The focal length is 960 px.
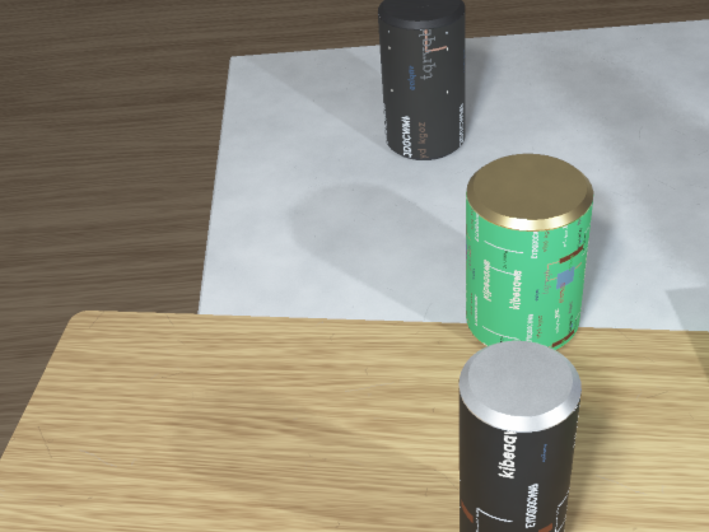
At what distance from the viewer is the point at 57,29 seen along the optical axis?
2.44 meters

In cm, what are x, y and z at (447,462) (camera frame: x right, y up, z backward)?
(5.3, -11.3, -54.7)

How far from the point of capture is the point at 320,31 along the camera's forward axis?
2333mm

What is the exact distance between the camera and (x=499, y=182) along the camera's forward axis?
0.56 metres

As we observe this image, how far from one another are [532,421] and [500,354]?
0.04 meters

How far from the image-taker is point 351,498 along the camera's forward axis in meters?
0.53

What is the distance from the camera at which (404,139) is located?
76.9 centimetres

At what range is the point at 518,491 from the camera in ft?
1.39

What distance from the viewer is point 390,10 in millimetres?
718

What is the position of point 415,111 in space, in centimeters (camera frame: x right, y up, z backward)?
(4.8, 12.0, -74.7)

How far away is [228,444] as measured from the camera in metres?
0.57

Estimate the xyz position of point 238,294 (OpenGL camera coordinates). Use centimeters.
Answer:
(-8.1, -2.0, -67.3)

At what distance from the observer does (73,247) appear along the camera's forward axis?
1758 millimetres
